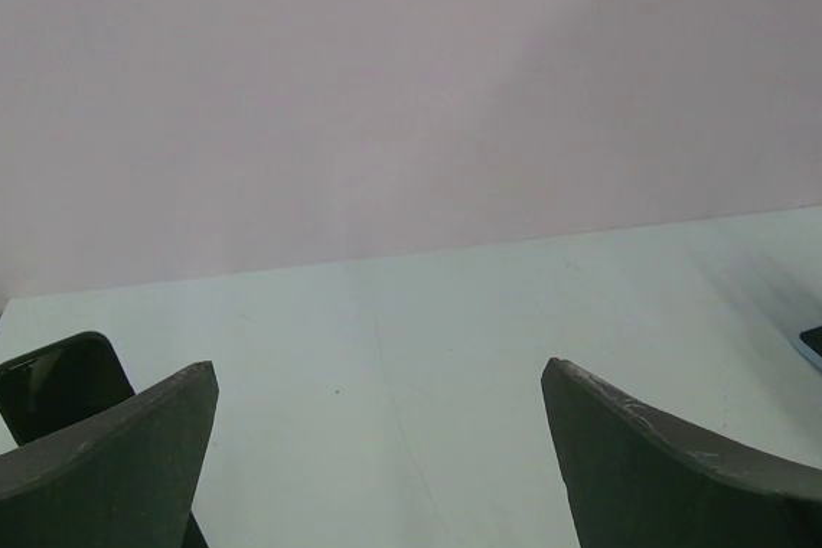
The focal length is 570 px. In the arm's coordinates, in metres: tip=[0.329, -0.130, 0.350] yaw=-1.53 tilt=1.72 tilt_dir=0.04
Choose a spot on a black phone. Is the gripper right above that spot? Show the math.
Black phone: pixel (54, 385)
Going straight down, the gripper lands: below the image
Gap right in the image: about -0.222 m
Gap up in the image: about 0.135 m
Image right, in the arm's axes = (cos(yaw), sin(yaw)) = (cos(-1.53), sin(-1.53)) = (0.041, -0.999)
Image up, in the arm's axes = (-sin(yaw), cos(yaw)) = (0.999, 0.041)
Move = gap right * image right + gap up * image up = -0.222 * (0.041, -0.999) + 0.135 * (0.999, 0.041) = (0.126, 0.227) m
New position = tip + move = (0.329, -0.130) + (0.126, 0.227) = (0.455, 0.097) m
Length of the move = sqrt(0.126^2 + 0.227^2) = 0.260 m
Lined up (within 0.02 m)? 0.260 >= 0.02, so no
